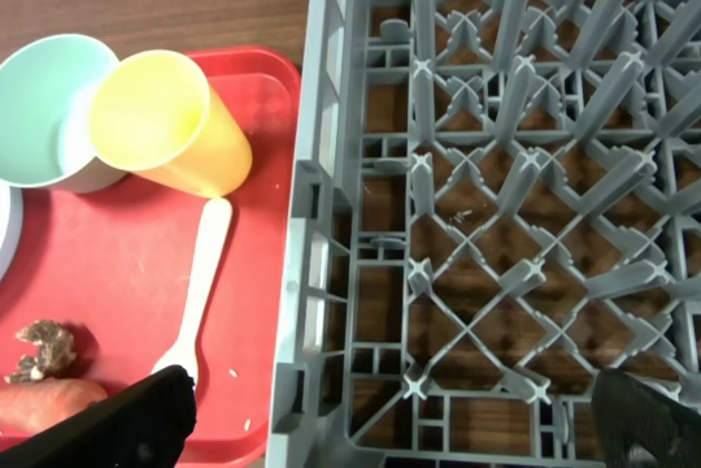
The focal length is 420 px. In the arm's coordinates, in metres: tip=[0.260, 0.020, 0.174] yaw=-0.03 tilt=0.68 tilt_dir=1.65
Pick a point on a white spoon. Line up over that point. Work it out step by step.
White spoon: at (216, 220)
Spot straight below the gripper: (416, 357)
Gap right in the picture ≈ -0.144 m
Gap up in the picture ≈ 0.093 m
Picture right, in the arm's axes = (cos(yaw), sin(yaw)) = (cos(-0.03), sin(-0.03)) = (1.000, -0.030)
Picture up, in the arm's axes = (-sin(yaw), cos(yaw)) = (0.030, 1.000)
Move = gap right × picture right + gap up × picture up = -0.144 × (1.000, -0.030) + 0.093 × (0.030, 1.000) = (-0.141, 0.097) m
Goal = tip + move = (0.260, 0.020) + (-0.141, 0.097) = (0.119, 0.117) m
Length of the move = √((-0.141)² + 0.097²) = 0.171 m
Lined up already (within 0.02 m)? 0.171 ≥ 0.02, so no
